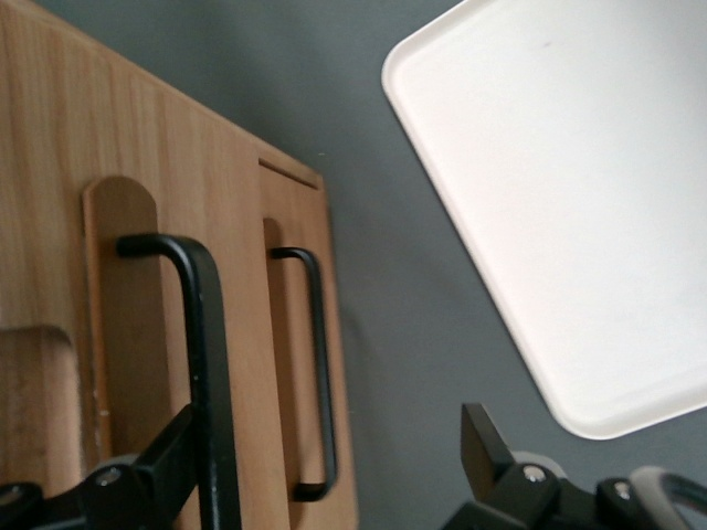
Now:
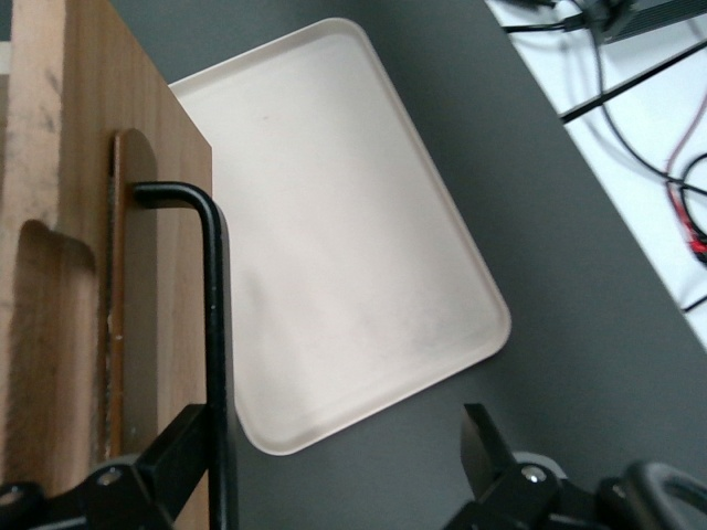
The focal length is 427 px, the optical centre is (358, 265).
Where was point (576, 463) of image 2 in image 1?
out of view
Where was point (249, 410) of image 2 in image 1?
[553, 387]
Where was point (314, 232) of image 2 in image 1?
[623, 179]
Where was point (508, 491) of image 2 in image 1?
on the gripper
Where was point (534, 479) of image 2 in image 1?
on the gripper
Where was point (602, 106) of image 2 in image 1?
out of view
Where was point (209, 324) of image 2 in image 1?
moved
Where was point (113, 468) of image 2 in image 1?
on the gripper
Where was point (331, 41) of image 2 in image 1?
out of view
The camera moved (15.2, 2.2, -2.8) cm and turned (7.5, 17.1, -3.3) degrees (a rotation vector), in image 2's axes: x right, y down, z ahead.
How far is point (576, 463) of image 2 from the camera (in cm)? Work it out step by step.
Same point in image 1: out of view, so can't triangulate
Estimated depth ≈ 39.7 cm
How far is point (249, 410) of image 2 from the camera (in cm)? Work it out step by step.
Same point in image 1: (553, 387)
Lens distortion: small
Corrected for the turn = (553, 387) rotated by (-7.5, -17.1, 3.3) degrees = (411, 445)
Shift in x = 411 - 249 = 162 px
Pixels from centre = 411 - 358 = 53 px
Depth = (focal length · move right - pixels from centre · move ahead) / shift = (427 · 15.2 - 53 · (-2.8)) / 162 = (6490.4 - (-148.4)) / 162 = 6638.8 / 162 = 41.0 cm
